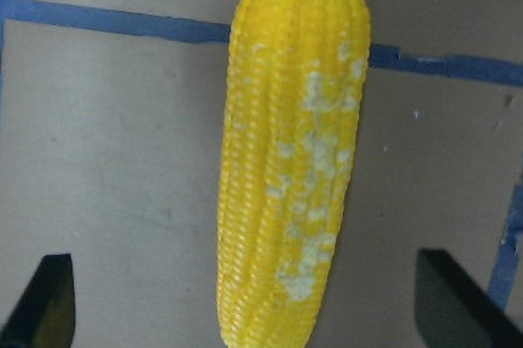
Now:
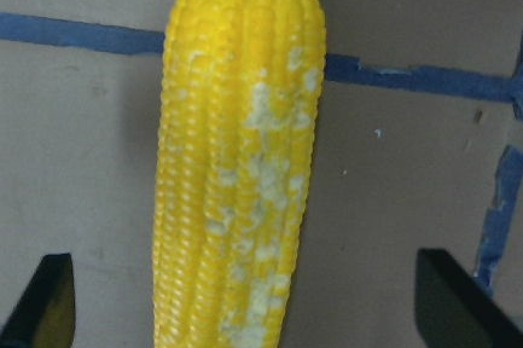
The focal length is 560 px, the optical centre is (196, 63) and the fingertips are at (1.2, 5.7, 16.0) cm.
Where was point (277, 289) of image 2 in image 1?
[325, 245]
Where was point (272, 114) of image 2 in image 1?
[324, 97]
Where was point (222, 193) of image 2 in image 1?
[281, 164]
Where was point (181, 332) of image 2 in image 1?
[243, 279]
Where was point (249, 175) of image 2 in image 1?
[304, 149]
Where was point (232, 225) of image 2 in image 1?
[289, 190]
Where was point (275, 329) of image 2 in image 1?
[323, 279]
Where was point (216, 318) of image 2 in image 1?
[274, 268]
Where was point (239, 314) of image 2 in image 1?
[293, 265]
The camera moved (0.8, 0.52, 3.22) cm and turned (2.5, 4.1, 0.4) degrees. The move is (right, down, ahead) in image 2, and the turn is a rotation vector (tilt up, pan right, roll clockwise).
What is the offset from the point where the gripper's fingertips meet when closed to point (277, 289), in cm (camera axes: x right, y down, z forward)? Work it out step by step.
Match in image 1: (325, 245)
Lens distortion: small
Without the rotation = (325, 245) rotated by (-2.5, -4.1, -0.4) degrees = (286, 269)
Shift in y = 269 - 289 = -20 px
Pixels from centre = 269 - 63 = 206 px
Depth = (focal length · move down - pixels from centre · move ahead) / shift = (560 · 0.52 - 206 · 3.22) / (-20) = (291.2 - 663.32) / (-20) = -372.12 / (-20) = 18.6 cm
Right of the camera = (x - centre x) · depth / focal length = (277 - 196) · 18.6 / 560 = 2.7 cm
Down from the camera = (y - centre y) · depth / focal length = (289 - 63) · 18.6 / 560 = 7.5 cm
Offset = (right, down, depth) - fingertips = (2.7, 7.5, 18.6) - (1.2, 5.7, 16.0) = (1.5, 1.8, 2.6) cm
If I closed now, would that point be between the fingertips? no
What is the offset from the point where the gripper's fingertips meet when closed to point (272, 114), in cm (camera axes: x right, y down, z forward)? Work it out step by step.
Match in image 1: (324, 97)
Lens distortion: small
Without the rotation = (324, 97) rotated by (-2.5, -4.1, -0.4) degrees = (283, 120)
Shift in x = 283 - 272 = 11 px
Pixels from centre = 283 - 196 = 87 px
Depth = (focal length · move right - pixels from centre · move ahead) / shift = (560 · 0.8 - 87 · 3.22) / 11 = (448 - 280.14) / 11 = 167.86 / 11 = 15.3 cm
Right of the camera = (x - centre x) · depth / focal length = (272 - 196) · 15.3 / 560 = 2.1 cm
Down from the camera = (y - centre y) · depth / focal length = (114 - 63) · 15.3 / 560 = 1.4 cm
Offset = (right, down, depth) - fingertips = (2.1, 1.4, 15.3) - (1.2, 5.7, 16.0) = (0.9, -4.3, -0.7) cm
If I closed now, would that point be between the fingertips? no
